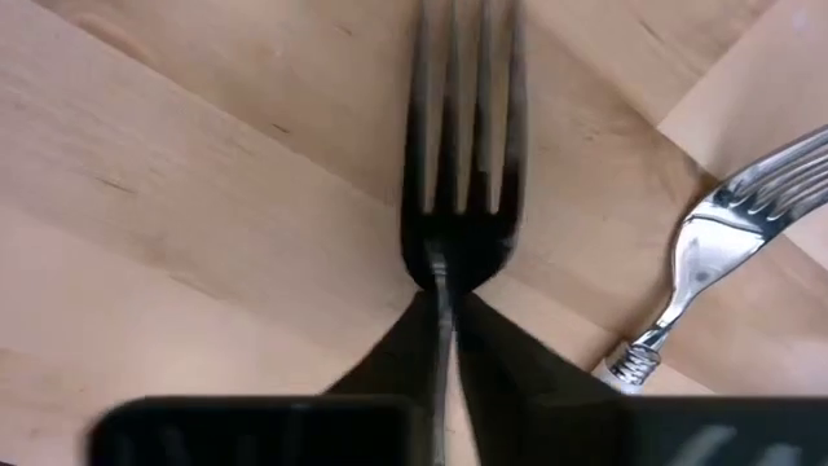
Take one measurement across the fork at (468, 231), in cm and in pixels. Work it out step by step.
True span ≈ 2.3 cm
Opposite edges: (402, 226), (515, 235)
Span in pixels = √((515 − 402)² + (235 − 226)²) = 113 px
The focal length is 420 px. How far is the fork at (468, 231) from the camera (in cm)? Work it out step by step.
Depth = focal length × true span / span in pixels = 420 × 2.3 / 113 = 8.5 cm
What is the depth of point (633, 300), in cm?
10.3
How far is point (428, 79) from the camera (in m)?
0.072
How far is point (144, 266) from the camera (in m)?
0.092
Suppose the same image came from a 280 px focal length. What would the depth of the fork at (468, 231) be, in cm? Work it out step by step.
Depth = focal length × true span / span in pixels = 280 × 2.3 / 113 = 5.7 cm
